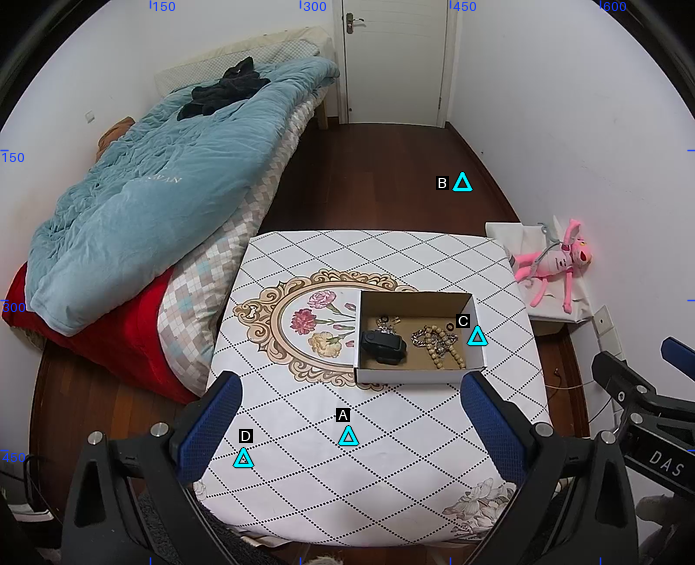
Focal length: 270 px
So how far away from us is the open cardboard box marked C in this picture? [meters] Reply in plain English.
Estimated at 0.348 m.
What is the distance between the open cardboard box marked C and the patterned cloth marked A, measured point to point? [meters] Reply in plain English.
Around 0.231 m, point to point.
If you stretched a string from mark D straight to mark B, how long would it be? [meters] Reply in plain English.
Roughly 1.684 m.
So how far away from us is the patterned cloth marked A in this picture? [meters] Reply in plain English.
It's 0.337 m away.
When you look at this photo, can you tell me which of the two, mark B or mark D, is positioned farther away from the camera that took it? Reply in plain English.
Mark B is further away.
